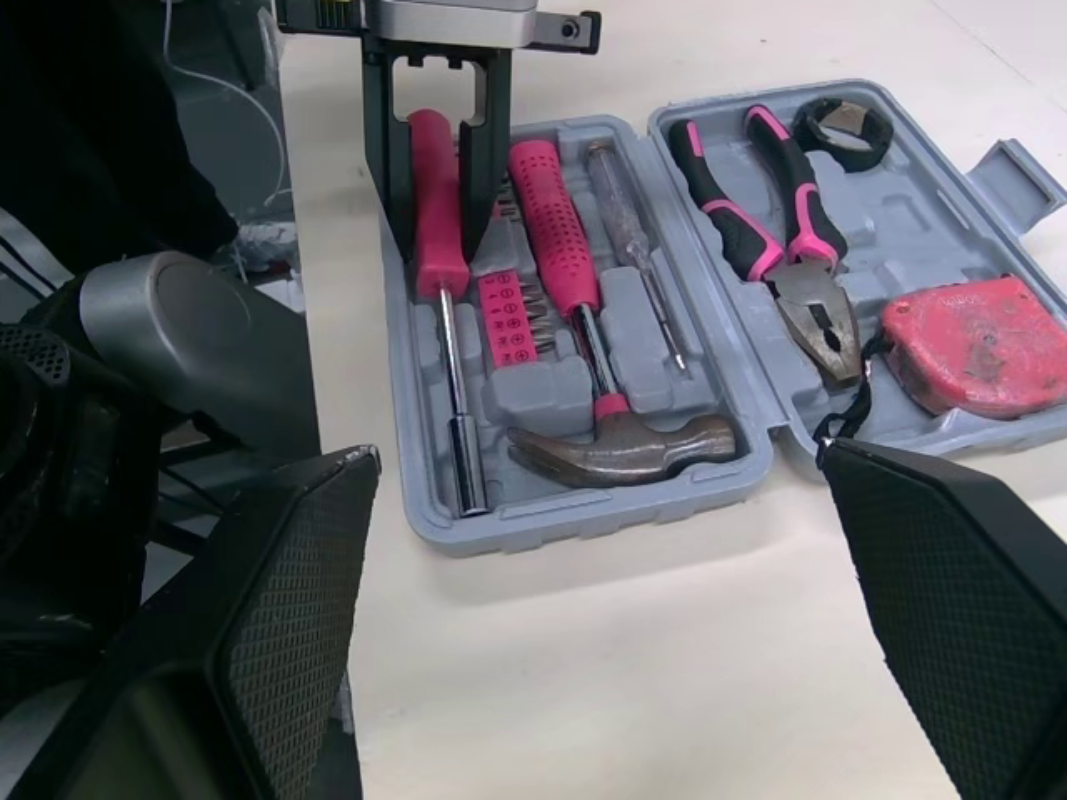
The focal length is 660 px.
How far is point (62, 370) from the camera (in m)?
0.273
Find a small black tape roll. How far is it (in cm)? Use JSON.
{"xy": [824, 115], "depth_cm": 32.0}
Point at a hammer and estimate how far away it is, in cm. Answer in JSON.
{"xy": [627, 454], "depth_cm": 21.5}
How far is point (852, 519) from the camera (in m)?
0.093
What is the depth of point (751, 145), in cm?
31.2
